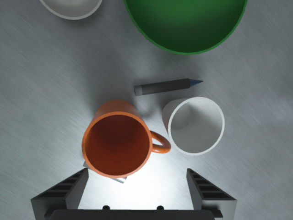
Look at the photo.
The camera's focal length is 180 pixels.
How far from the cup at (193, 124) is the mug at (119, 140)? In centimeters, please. That's roughly 12 cm.
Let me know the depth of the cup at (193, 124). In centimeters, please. About 29 cm.
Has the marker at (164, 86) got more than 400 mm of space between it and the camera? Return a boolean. False
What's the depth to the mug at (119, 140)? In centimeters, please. About 28 cm.
